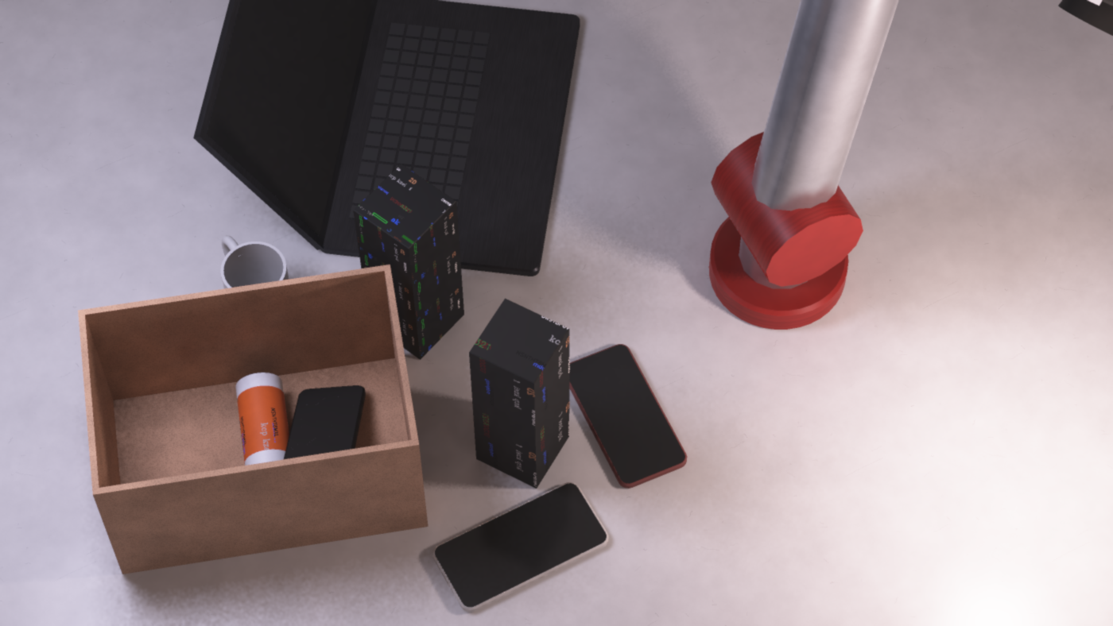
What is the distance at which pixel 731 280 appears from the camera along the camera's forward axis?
8.018ft

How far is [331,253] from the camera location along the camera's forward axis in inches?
98.38

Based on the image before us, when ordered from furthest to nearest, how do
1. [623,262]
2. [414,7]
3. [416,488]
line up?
[414,7]
[623,262]
[416,488]

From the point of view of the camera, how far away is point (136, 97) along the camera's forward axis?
2611 millimetres

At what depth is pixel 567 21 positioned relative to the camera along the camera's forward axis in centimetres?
264.9

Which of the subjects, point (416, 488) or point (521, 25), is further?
point (521, 25)

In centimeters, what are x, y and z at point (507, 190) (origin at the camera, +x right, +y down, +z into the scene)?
(-5.2, -13.1, 253.1)

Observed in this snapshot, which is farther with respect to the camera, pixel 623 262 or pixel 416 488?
pixel 623 262

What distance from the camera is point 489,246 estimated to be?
8.180 feet

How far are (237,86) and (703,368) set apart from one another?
554 mm

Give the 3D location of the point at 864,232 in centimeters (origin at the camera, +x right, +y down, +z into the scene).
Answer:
(32.6, -8.5, 251.6)

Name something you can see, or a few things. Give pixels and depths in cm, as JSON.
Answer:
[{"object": "box", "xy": [521, 392], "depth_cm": 220.6}]

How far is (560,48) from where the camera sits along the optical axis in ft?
8.627

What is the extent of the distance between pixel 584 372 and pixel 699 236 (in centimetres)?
21.1

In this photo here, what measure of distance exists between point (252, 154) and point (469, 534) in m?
0.448

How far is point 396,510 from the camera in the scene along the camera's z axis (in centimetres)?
229.6

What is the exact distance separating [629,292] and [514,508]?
279mm

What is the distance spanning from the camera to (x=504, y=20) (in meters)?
2.650
